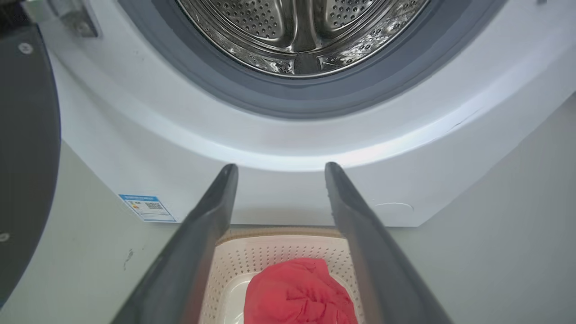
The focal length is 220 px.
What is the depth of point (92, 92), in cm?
22.6
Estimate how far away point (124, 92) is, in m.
0.24
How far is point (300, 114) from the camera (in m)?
0.27
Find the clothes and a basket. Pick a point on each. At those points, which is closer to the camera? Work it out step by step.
Clothes: at (299, 294), depth ~ 31.3 cm
Basket: at (288, 250), depth ~ 37.9 cm
Depths: 31.3 < 37.9
Closer to the camera: clothes
